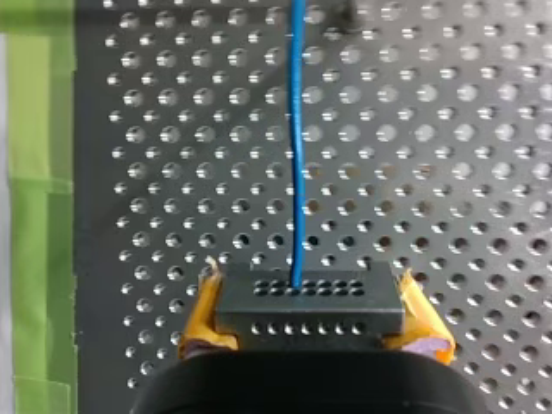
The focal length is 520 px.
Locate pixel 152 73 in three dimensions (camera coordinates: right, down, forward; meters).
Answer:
(-0.068, -0.073, 0.292)

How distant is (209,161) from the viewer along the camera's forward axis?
29.4 cm

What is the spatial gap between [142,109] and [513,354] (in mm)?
247

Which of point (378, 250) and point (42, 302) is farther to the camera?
point (42, 302)

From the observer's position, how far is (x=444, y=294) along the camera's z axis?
0.283 m

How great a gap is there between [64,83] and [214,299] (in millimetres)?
222

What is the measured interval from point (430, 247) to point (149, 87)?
178 mm

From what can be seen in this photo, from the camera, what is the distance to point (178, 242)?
1.011 feet

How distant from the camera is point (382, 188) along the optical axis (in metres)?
0.279

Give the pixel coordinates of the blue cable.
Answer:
[297,130]

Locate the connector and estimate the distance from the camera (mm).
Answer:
[309, 299], 118 mm

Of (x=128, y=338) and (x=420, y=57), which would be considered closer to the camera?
(x=420, y=57)

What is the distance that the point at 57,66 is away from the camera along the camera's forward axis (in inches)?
11.85

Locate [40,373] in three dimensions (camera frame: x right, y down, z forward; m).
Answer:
(-0.149, 0.105, 0.334)

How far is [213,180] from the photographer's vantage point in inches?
11.63

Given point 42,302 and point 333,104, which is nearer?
point 333,104

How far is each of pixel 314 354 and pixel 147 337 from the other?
0.258 metres

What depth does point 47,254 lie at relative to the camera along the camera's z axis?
32.0 cm

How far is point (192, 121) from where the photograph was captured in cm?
29.2
